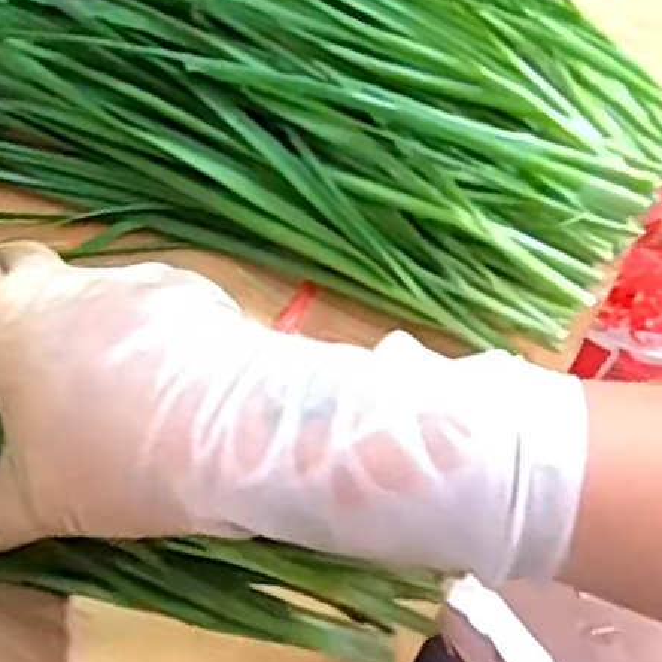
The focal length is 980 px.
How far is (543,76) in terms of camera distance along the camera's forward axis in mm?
451

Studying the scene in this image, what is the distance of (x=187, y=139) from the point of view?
17.50 inches

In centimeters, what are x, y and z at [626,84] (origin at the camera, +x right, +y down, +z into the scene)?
(13.8, -11.6, 46.2)

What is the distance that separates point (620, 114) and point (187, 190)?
204mm

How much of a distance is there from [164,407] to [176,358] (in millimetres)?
16

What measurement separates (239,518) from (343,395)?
0.123 feet

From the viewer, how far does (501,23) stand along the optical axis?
1.505ft

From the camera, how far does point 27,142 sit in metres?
0.478

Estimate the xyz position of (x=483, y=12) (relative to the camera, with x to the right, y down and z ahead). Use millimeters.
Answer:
(72, -151, 461)

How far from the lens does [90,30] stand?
46.8cm

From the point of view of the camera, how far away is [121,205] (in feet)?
1.552

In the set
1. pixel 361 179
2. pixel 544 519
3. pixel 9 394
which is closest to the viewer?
pixel 544 519

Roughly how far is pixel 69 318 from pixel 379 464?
0.300 feet

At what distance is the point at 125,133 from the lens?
452mm

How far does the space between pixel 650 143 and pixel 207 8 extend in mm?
218

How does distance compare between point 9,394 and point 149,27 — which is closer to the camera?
point 9,394

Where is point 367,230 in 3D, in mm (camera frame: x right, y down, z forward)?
(15, -45, 431)

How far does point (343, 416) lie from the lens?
229mm

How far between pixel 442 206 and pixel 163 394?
212mm

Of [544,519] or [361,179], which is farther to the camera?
[361,179]

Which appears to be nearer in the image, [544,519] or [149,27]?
[544,519]

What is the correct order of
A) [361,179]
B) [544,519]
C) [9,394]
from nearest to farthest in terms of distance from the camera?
[544,519], [9,394], [361,179]

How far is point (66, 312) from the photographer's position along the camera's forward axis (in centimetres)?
25.7
